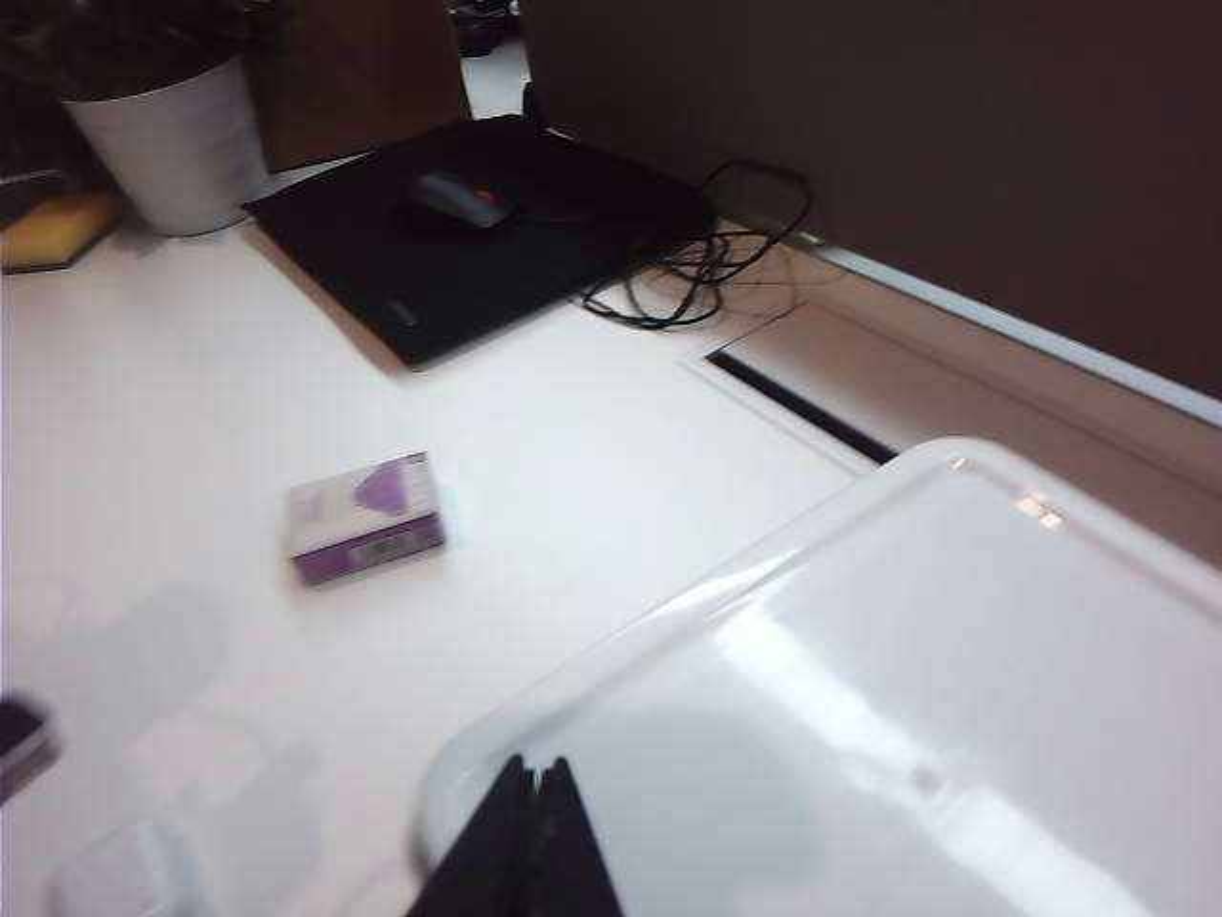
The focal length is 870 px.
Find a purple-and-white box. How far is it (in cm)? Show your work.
Pixel: (367, 516)
Endpoints: (288, 539), (435, 498)
Apparent size = √((435 - 288)² + (539 - 498)²) = 153 px
Actual size ≈ 7.6 cm
Depth = focal length · actual size / apparent size = 870 · 7.6 / 153 = 43.2 cm
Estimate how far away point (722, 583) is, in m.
0.211
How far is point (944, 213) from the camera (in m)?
0.522
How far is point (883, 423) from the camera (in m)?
0.495
